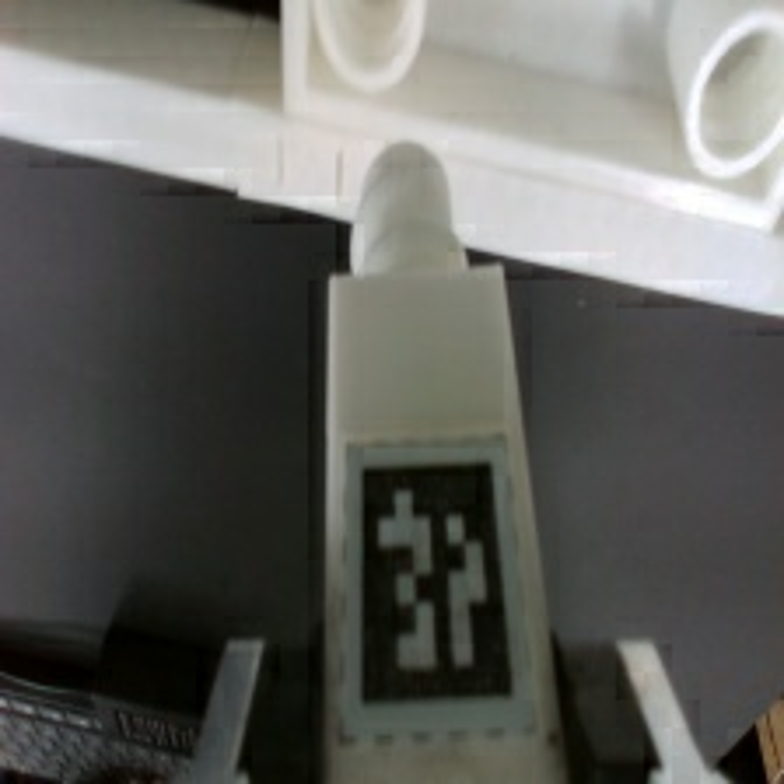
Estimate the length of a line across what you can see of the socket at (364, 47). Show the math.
Physical size ≈ 2.8 cm
Opposite edges: (323, 47), (418, 47)
Apparent size = 418 - 323 = 95 px
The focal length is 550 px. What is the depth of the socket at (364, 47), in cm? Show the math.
Depth = focal length × physical size / apparent size = 550 × 2.8 / 95 = 16.2 cm
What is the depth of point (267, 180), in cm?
18.8
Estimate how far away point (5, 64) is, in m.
0.174
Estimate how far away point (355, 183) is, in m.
0.188
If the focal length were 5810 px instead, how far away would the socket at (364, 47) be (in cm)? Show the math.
Depth = focal length × physical size / apparent size = 5810 × 2.8 / 95 = 171.2 cm
